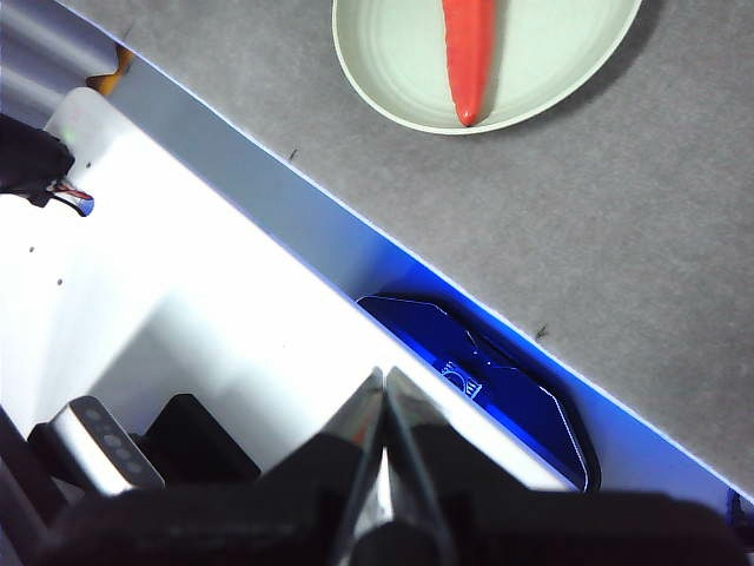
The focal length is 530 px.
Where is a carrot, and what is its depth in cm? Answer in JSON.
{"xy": [469, 18], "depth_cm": 33.3}
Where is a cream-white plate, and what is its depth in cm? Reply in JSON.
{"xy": [554, 41], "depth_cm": 33.3}
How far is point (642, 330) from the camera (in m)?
0.29
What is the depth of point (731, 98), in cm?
29.6
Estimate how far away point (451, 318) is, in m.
0.99
